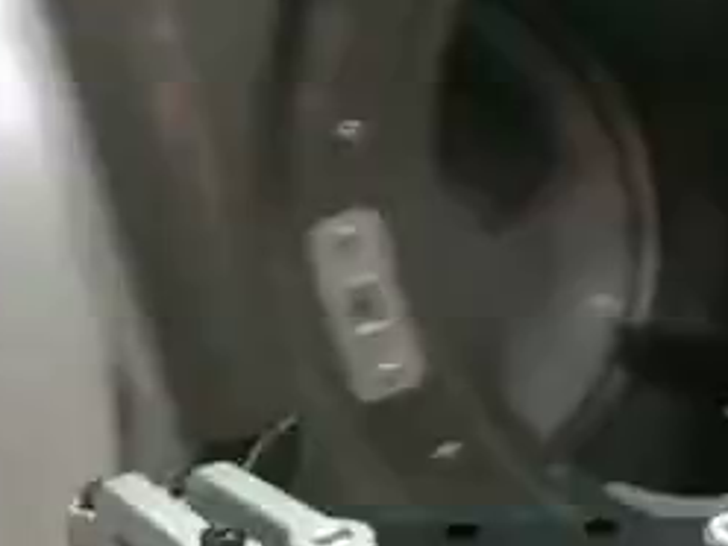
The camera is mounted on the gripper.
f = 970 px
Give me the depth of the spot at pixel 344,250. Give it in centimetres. 44.2 cm, roughly.
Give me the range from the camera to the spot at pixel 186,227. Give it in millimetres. 424 mm from the camera.
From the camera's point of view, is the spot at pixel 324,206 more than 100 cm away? No.
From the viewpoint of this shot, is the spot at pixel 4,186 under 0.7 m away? No.
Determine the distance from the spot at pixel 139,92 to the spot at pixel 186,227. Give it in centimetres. Around 6.1 cm, point to point.
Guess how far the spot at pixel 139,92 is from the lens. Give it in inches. It's roughly 16.7 in from the lens.
